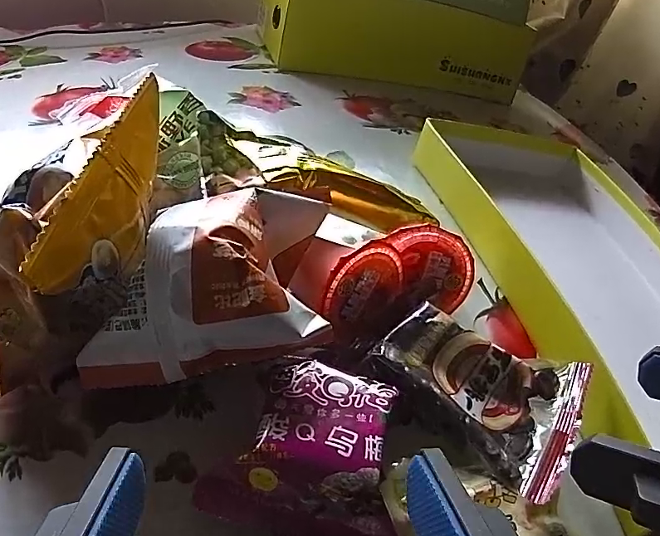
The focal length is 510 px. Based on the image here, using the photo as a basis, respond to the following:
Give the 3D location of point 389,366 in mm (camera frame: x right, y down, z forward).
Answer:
(22, 35, 181)

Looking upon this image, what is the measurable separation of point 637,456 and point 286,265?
0.140m

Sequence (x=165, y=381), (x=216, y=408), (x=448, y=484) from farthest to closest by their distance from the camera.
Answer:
(x=216, y=408), (x=165, y=381), (x=448, y=484)

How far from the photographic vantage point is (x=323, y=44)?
0.455m

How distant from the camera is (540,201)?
361 millimetres

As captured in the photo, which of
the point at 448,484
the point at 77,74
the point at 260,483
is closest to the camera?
the point at 448,484

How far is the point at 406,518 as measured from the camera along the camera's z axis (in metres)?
0.146

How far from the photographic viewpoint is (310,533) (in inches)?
5.29

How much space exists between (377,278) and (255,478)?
0.098 metres

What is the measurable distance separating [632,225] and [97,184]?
1.171 feet

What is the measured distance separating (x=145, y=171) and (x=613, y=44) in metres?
0.951

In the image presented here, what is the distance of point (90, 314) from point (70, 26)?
507 mm

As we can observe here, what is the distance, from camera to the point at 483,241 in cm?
28.3

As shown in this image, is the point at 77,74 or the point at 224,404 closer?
the point at 224,404

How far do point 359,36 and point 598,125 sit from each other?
680mm

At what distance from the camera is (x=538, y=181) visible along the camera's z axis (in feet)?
1.255

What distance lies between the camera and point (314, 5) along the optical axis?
42.5cm

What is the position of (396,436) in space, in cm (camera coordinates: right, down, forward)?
(2.4, 5.9, 17.3)

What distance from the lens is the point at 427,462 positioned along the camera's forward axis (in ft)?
0.357

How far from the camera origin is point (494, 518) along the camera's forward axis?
0.285 feet

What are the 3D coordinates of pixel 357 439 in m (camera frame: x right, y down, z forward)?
(0.009, 0.050, 0.143)

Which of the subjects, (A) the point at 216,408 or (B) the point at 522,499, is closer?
(B) the point at 522,499

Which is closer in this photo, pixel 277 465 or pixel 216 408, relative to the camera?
pixel 277 465
